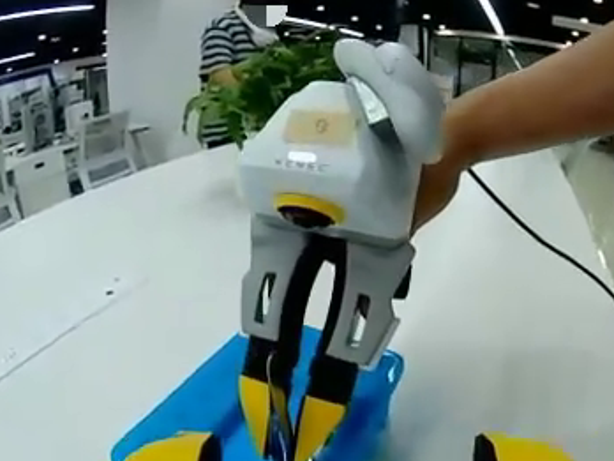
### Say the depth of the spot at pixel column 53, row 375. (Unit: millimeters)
287 millimeters

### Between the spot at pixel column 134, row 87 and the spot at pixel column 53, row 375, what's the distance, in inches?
127.5 inches

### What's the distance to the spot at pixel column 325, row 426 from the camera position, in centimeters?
16.5 centimeters

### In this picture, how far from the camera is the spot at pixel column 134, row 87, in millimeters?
2900 millimeters

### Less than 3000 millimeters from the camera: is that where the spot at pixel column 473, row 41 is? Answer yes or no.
no

